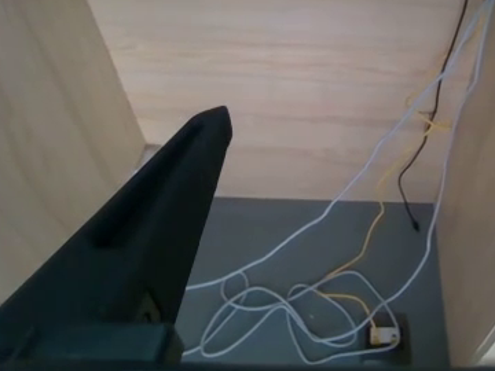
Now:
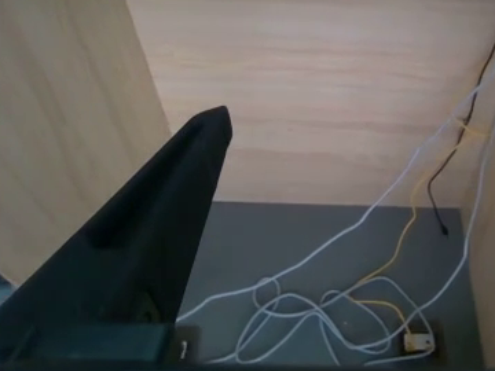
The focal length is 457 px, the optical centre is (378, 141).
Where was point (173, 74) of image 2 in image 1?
[136, 67]
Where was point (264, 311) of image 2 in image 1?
[231, 304]
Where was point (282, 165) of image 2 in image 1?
[250, 159]
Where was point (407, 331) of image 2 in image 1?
[373, 325]
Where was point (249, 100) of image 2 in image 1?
[217, 95]
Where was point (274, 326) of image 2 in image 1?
[240, 319]
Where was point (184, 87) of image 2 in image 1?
[148, 80]
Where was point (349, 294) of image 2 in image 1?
[317, 288]
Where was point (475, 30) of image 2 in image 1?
[433, 24]
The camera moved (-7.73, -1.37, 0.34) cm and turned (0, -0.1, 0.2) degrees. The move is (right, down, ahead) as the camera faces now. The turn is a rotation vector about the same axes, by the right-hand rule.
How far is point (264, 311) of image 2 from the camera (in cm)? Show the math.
Same point in image 1: (231, 304)
Lens distortion: small
With the camera's turn undone = (231, 304) rotated by (0, 0.1, -0.2) degrees = (232, 304)
Disparity in x = 232 - 264 = -32 px
Pixels from centre = 232 - 378 = -146 px
Depth = (focal length · move right - pixels from centre · move ahead) / disparity = (457 · (-7.73) - (-146) · 0.34) / (-32) = (-3532.61 - (-49.64)) / (-32) = -3482.97 / (-32) = 108.8 cm
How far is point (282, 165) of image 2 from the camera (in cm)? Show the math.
Same point in image 1: (250, 159)
Lens distortion: small
With the camera's turn undone = (250, 159) rotated by (0, 0.1, -0.2) degrees = (251, 159)
Disparity in x = 251 - 282 = -31 px
Pixels from centre = 251 - 378 = -127 px
Depth = (focal length · move right - pixels from centre · move ahead) / disparity = (457 · (-7.73) - (-127) · 0.34) / (-31) = (-3532.61 - (-43.18)) / (-31) = -3489.43 / (-31) = 112.6 cm
